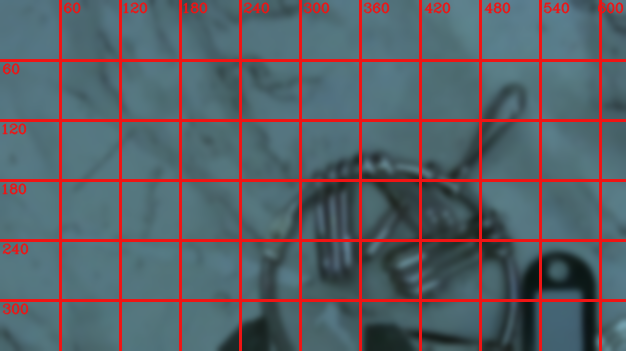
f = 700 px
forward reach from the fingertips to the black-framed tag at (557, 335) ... 36 mm
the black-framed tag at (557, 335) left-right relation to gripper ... right
